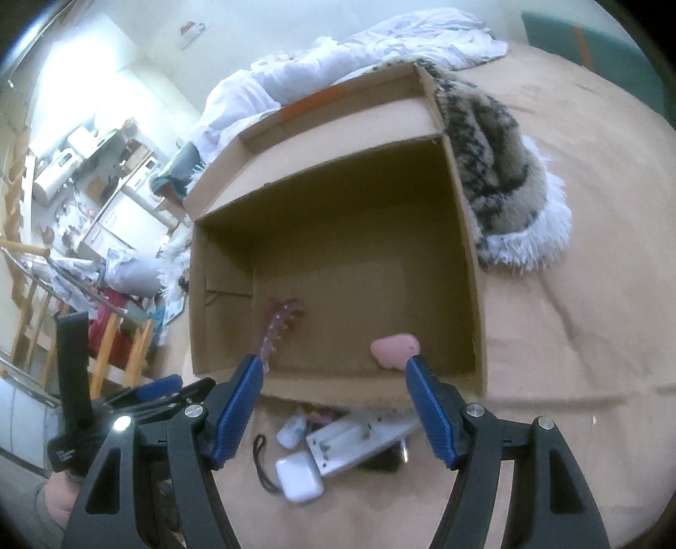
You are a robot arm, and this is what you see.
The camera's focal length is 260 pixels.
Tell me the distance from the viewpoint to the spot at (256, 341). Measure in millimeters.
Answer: 340 millimeters
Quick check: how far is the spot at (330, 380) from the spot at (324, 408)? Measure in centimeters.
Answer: 3.4 centimeters
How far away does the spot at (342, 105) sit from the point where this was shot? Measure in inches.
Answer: 11.2 inches
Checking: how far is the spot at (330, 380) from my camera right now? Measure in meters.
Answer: 0.234 meters
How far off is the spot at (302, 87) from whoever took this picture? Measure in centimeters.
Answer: 66.2 centimeters
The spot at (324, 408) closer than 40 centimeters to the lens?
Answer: yes
